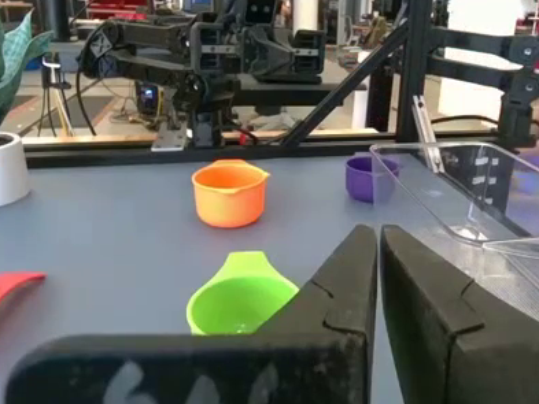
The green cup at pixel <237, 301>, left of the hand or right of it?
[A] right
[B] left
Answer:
B
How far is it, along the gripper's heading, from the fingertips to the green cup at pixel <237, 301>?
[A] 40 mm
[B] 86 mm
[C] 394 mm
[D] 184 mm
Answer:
D
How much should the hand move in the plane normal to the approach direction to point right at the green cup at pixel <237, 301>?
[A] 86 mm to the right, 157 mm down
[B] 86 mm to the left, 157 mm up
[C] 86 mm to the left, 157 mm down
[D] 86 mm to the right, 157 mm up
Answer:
C
